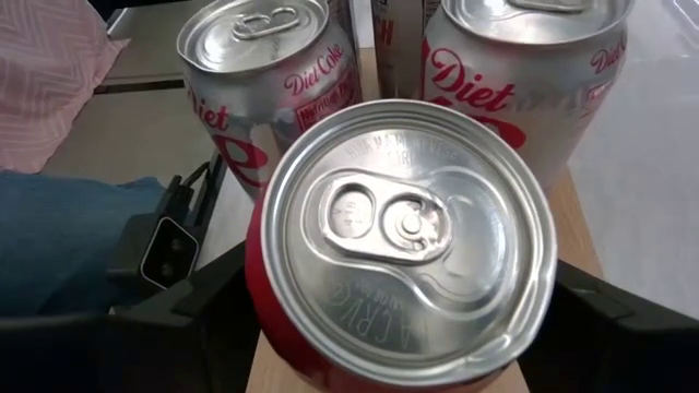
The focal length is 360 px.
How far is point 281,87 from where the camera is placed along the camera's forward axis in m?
0.113

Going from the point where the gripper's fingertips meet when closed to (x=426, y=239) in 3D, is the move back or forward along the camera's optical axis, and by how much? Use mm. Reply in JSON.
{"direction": "back", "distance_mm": 40}

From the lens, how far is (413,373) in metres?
0.060

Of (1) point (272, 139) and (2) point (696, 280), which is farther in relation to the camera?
(2) point (696, 280)

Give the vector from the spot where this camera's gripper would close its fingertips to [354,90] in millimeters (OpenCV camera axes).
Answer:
(-8, -59, 27)

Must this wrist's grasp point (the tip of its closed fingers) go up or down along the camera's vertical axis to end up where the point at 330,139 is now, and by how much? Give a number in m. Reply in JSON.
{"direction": "up", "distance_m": 0.031}

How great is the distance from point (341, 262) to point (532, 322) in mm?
36

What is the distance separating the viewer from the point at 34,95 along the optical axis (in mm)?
1491

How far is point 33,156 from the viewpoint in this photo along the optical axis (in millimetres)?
1482

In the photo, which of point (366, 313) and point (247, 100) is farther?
point (247, 100)

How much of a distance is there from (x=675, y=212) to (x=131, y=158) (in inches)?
64.10

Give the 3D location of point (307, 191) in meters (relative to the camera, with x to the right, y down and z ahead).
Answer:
(-0.008, -0.001, 0.074)

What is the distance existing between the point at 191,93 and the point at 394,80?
0.379ft

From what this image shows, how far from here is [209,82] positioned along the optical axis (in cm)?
11.5

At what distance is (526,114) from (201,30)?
0.116m

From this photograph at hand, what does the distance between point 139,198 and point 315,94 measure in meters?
0.452

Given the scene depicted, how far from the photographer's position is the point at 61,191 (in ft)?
1.541

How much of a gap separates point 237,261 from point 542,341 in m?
0.072

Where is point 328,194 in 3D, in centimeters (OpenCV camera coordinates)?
(-0.4, 0.0, 7.3)

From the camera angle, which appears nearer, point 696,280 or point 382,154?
point 382,154

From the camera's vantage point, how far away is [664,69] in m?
0.308

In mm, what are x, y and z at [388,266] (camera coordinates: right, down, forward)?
(8, 13, 68)

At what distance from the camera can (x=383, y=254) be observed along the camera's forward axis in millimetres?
67

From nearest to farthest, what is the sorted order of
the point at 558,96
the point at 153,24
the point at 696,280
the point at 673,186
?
the point at 558,96 < the point at 696,280 < the point at 673,186 < the point at 153,24

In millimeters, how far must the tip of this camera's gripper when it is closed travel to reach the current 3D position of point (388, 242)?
42

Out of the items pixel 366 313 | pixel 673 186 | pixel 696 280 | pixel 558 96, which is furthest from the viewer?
pixel 673 186

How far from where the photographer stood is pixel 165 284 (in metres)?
0.228
